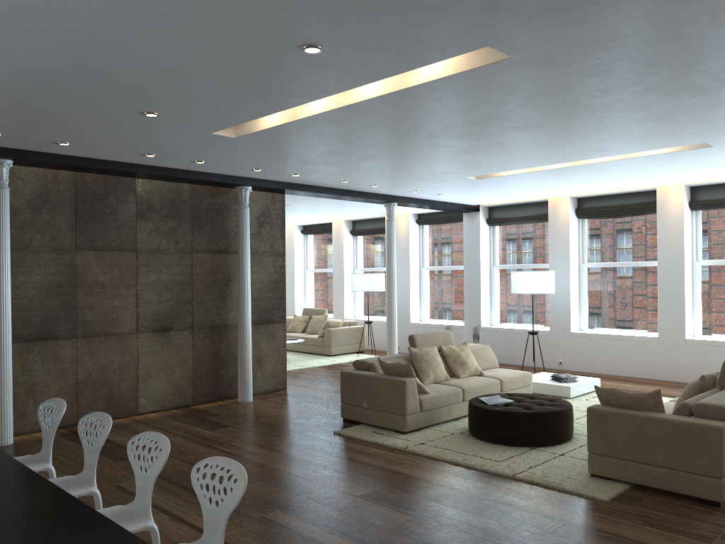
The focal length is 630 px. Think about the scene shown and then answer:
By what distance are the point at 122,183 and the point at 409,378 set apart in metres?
4.14

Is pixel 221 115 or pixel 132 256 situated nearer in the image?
pixel 221 115

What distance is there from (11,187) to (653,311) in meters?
9.24

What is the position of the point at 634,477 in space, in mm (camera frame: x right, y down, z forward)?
(2097, 1583, 4850)

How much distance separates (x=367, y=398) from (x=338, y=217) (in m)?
7.63

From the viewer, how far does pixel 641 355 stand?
32.6ft

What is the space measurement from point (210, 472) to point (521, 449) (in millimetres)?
3834

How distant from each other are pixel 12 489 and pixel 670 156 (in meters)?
7.07

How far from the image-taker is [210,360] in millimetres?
8380

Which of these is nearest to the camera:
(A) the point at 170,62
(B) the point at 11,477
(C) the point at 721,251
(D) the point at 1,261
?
(B) the point at 11,477

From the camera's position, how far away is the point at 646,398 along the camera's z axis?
4.89 meters

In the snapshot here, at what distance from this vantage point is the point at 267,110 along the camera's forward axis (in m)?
4.98

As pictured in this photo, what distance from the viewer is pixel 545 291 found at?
9.96 m

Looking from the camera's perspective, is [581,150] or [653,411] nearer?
[653,411]

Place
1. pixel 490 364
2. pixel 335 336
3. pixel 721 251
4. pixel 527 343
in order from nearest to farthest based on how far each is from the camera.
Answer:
pixel 490 364, pixel 721 251, pixel 527 343, pixel 335 336

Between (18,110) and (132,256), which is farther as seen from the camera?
(132,256)

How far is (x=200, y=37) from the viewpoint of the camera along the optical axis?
3463 millimetres

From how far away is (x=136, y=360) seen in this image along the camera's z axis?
7.65m

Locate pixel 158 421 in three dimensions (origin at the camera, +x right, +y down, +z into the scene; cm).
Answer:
(-239, 175, 736)

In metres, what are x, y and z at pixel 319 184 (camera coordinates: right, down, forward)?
(-0.62, -1.26, 9.03)

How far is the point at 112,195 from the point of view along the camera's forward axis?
7471mm

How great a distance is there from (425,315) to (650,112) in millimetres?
8639

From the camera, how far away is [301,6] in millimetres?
3069
